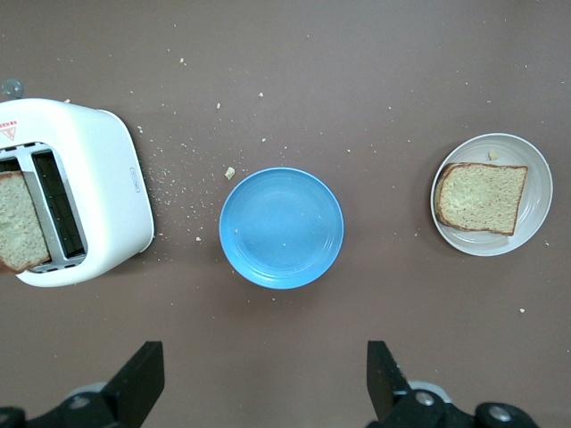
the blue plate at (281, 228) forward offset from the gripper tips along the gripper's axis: 16.0in
